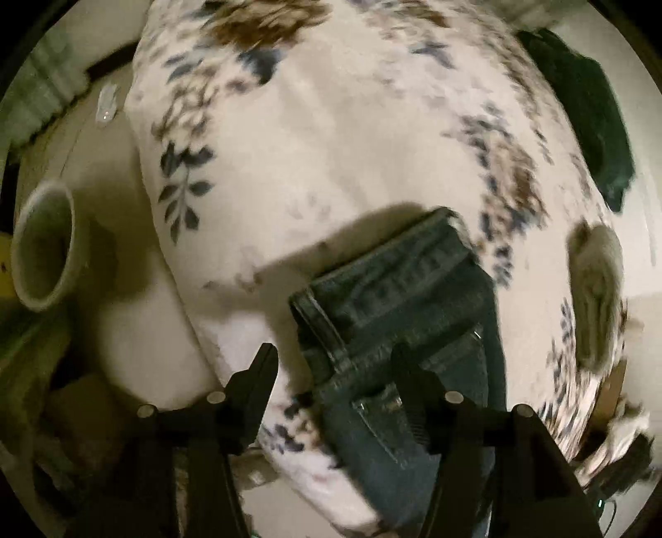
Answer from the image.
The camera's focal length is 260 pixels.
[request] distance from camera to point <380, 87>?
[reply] 17.3 cm.
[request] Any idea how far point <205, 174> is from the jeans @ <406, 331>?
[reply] 18.6 cm.
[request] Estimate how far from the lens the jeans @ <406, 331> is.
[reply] 16.8 cm.
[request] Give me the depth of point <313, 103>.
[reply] 16.7 cm.
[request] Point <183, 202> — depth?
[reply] 16.0 cm.
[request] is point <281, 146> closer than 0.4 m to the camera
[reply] Yes.
